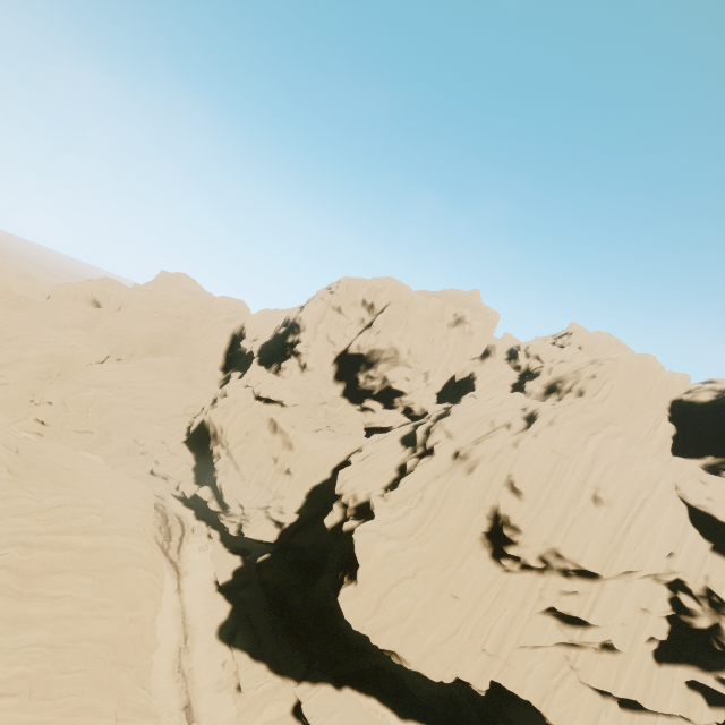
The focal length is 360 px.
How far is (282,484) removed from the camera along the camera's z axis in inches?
1700

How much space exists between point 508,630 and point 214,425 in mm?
37841

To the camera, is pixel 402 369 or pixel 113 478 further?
pixel 402 369

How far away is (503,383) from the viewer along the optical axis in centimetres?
4859

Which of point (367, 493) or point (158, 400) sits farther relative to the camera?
point (158, 400)

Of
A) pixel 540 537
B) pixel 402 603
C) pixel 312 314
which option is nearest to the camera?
pixel 402 603

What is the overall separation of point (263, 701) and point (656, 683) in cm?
3240

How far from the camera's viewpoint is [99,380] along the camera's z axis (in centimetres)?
5197

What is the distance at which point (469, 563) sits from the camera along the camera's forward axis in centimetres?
2928

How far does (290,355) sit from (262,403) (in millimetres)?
7663

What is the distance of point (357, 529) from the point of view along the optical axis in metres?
27.0

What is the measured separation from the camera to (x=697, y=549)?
2702cm

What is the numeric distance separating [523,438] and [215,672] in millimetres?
36314

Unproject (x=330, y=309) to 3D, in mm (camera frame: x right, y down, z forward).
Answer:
(-4303, -7020, 48312)

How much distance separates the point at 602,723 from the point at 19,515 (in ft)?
144

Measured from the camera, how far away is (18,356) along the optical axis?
49.8 m

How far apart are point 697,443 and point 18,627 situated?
55065 mm

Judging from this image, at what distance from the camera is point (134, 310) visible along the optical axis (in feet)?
223

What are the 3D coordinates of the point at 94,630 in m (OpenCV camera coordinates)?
(-17.96, 17.96, 24.30)

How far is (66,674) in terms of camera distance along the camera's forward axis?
22.0 metres

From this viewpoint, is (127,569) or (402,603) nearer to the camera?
(402,603)

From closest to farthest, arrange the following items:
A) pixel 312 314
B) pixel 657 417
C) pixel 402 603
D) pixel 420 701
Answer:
pixel 402 603 → pixel 420 701 → pixel 657 417 → pixel 312 314

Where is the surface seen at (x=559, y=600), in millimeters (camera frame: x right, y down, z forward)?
(14580, 17689, 26891)
